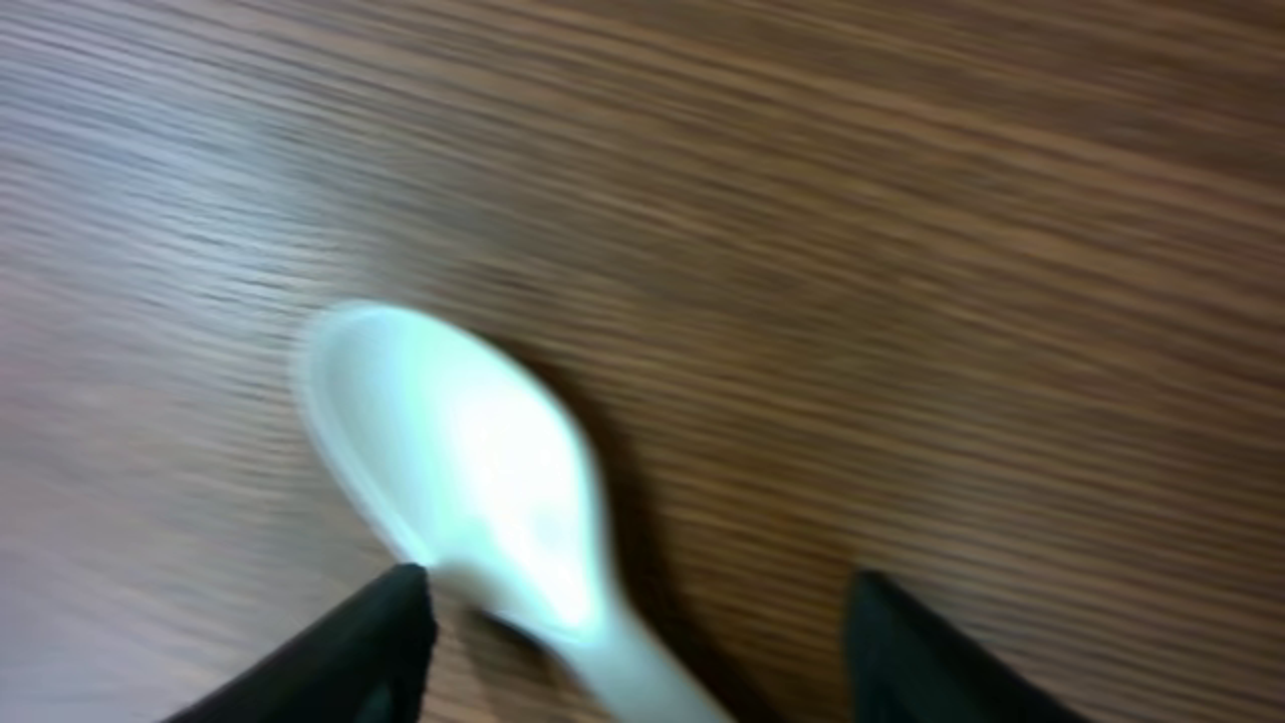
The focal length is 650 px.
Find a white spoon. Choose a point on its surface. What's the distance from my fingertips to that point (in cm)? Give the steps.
Where the fingertips would meet: at (634, 599), depth ≈ 9.5 cm
White spoon: at (452, 444), depth ≈ 10.1 cm
Ahead = object depth - fingertip depth = 10.1 - 9.5 = 0.6 cm
Right of the fingertips ≈ -2.8 cm
Down from the fingertips ≈ -2.2 cm
Distance = sqrt(ahead^2 + right^2 + down^2) = sqrt(0.6^2 + (-2.8)^2 + (-2.2)^2) = 3.6 cm
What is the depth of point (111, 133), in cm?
11.2
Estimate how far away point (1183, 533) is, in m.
0.10
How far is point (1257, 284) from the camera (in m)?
0.10
